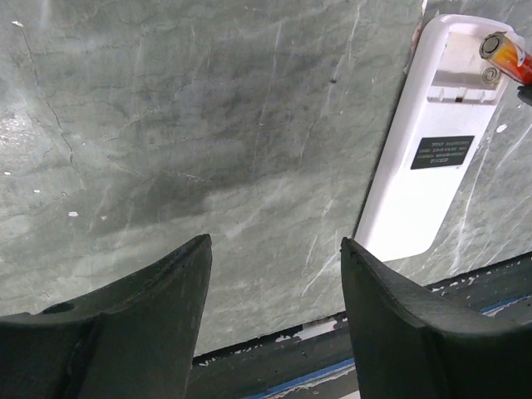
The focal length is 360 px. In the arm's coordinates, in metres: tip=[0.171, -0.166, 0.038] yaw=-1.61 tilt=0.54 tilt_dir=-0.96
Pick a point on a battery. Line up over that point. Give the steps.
Battery: pixel (502, 53)
Spot straight below the gripper: (249, 205)
Offset right in the picture ≈ 0.096 m
Offset up in the picture ≈ 0.070 m
Picture right, in the arm's axes = (cos(yaw), sin(yaw)) = (cos(-1.61), sin(-1.61)) = (-0.039, -0.999)
Picture up, in the arm's axes = (-sin(yaw), cos(yaw)) = (0.999, -0.039)
Move = offset right × picture right + offset up × picture up = 0.096 × (-0.039, -0.999) + 0.070 × (0.999, -0.039) = (0.066, -0.099) m
Goal = tip + move = (0.171, -0.166) + (0.066, -0.099) = (0.237, -0.265) m
Distance to move = √(0.066² + (-0.099)²) = 0.119 m
Already lined up (within 0.02 m)? 0.119 ≥ 0.02, so no
